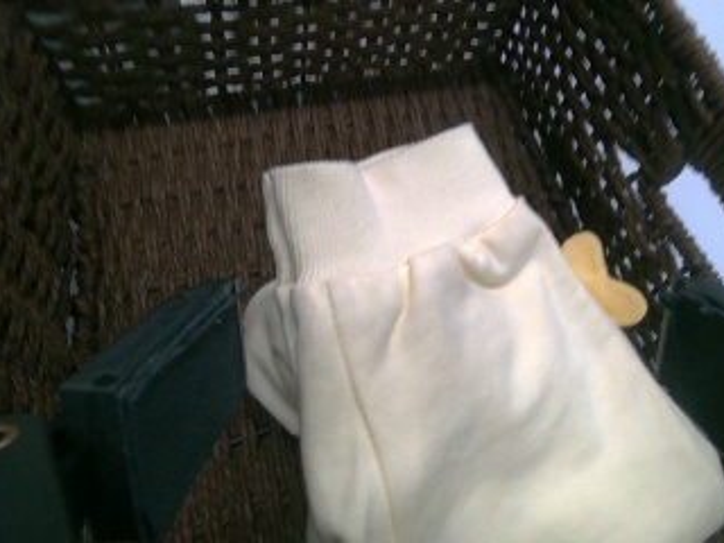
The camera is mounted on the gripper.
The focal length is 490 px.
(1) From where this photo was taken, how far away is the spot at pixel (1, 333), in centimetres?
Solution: About 17.1 centimeters from the camera.
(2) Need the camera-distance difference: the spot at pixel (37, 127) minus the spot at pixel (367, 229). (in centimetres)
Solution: Roughly 7.3 centimeters farther from the camera.
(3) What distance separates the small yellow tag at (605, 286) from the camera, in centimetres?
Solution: 20.9 centimeters, roughly.
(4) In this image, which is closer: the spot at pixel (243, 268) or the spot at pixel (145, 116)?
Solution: Closer: the spot at pixel (243, 268)
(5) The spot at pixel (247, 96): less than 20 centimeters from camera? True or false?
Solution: false
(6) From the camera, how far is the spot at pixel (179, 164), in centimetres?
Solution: About 26.3 centimeters from the camera.
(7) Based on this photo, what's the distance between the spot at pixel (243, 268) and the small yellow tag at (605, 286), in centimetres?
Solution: Looks like 16.6 centimeters.
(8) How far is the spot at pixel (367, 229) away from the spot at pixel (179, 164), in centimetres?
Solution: Roughly 15.7 centimeters.
